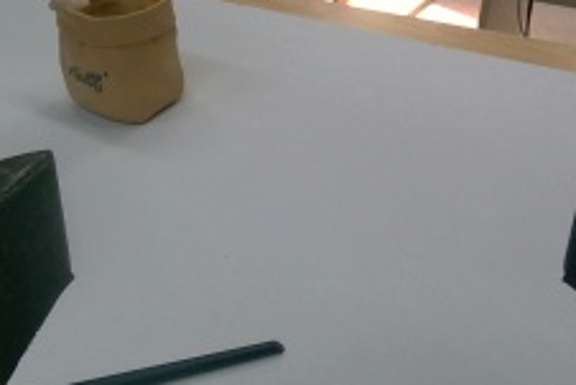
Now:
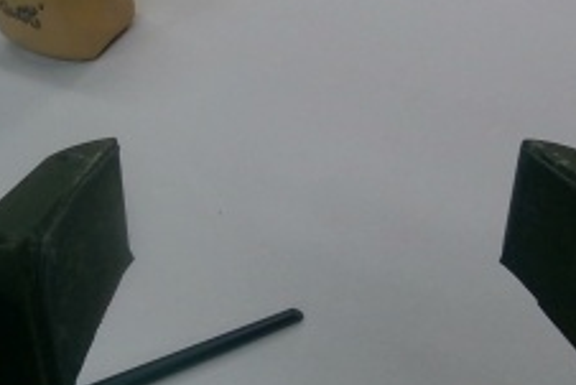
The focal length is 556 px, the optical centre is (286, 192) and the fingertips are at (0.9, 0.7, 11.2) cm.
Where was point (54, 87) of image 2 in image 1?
[104, 142]
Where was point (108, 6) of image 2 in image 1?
[161, 79]
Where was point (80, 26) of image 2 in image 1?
[135, 93]
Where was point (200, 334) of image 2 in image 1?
[180, 353]
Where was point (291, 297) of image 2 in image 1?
[277, 329]
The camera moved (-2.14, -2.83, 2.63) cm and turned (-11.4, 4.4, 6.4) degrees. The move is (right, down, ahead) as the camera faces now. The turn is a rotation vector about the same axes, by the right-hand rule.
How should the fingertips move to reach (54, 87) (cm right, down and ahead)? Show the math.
In image 1: (104, 142)
Lens distortion: small
Without the rotation = (104, 142) rotated by (11.4, -4.4, -6.4) degrees = (37, 49)
Shift in y = 49 - 87 = -38 px
Pixels from centre = 49 - 192 = -143 px
Depth = (focal length * move down - pixels from centre * move ahead) / shift = (556 * (-2.83) - (-143) * 2.63) / (-38) = (-1573.48 - (-376.09)) / (-38) = -1197.39 / (-38) = 31.5 cm
Right of the camera = (x - centre x) * depth / focal length = (54 - 286) * 31.5 / 556 = -13.1 cm
Down from the camera = (y - centre y) * depth / focal length = (87 - 192) * 31.5 / 556 = -5.9 cm
From the fingertips = (right, down, depth) - fingertips = (-13.1, -5.9, 31.5) - (0.9, 0.7, 11.2) = (-14.0, -6.6, 20.3) cm
Between the fingers? no
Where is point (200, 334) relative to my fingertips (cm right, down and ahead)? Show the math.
In image 1: (180, 353)
Lens distortion: small
Without the rotation = (180, 353) rotated by (11.4, -4.4, -6.4) degrees = (152, 253)
Shift in y = 253 - 334 = -81 px
Pixels from centre = 253 - 192 = 61 px
Depth = (focal length * move down - pixels from centre * move ahead) / shift = (556 * (-2.83) - 61 * 2.63) / (-81) = (-1573.48 - 160.43) / (-81) = -1733.91 / (-81) = 21.4 cm
Right of the camera = (x - centre x) * depth / focal length = (200 - 286) * 21.4 / 556 = -3.3 cm
Down from the camera = (y - centre y) * depth / focal length = (334 - 192) * 21.4 / 556 = 5.5 cm
From the fingertips = (right, down, depth) - fingertips = (-3.3, 5.5, 21.4) - (0.9, 0.7, 11.2) = (-4.2, 4.8, 10.2) cm
Between the fingers? no
